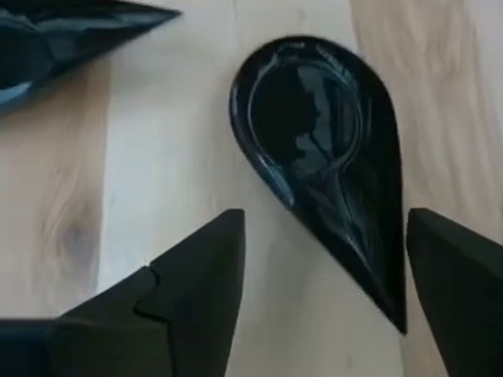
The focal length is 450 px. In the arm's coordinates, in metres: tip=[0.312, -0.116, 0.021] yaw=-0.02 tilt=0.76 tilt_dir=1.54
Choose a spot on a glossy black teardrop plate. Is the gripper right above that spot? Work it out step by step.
Glossy black teardrop plate: pixel (13, 35)
Going straight down, the gripper lands at: (320, 257)
Offset right in the image ≈ -0.101 m
Offset up in the image ≈ 0.069 m
Image right, in the arm's axes = (cos(yaw), sin(yaw)) = (cos(-0.02), sin(-0.02)) = (1.000, -0.020)
Image up, in the arm's axes = (-sin(yaw), cos(yaw)) = (0.020, 1.000)
Move = offset right * image right + offset up * image up = -0.101 * (1.000, -0.020) + 0.069 * (0.020, 1.000) = (-0.100, 0.071) m
New position = tip + move = (0.312, -0.116) + (-0.100, 0.071) = (0.212, -0.045) m
Length of the move = sqrt((-0.100)^2 + 0.071^2) = 0.123 m
Lined up (within 0.02 m)? 0.123 >= 0.02, so no
